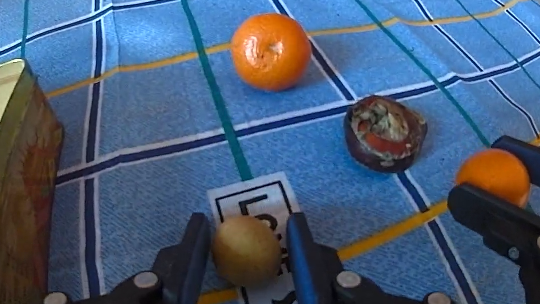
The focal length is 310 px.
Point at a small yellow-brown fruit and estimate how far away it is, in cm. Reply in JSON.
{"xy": [246, 256], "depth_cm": 9.9}
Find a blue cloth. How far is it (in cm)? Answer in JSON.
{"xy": [157, 114], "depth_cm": 16.9}
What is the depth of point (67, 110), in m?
0.175
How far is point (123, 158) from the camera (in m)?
0.149
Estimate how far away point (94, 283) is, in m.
0.108
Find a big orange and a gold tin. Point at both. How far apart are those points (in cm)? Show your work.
Big orange: pixel (271, 52), depth ≈ 15.8 cm
Gold tin: pixel (2, 204), depth ≈ 8.8 cm
Offset across the image ≈ 13.0 cm
Depth offset = 15.8 - 8.8 = 7.0 cm
Straight-line distance = √(offset across the image² + depth offset²) = √(13.0² + 7.0²) = 14.8 cm
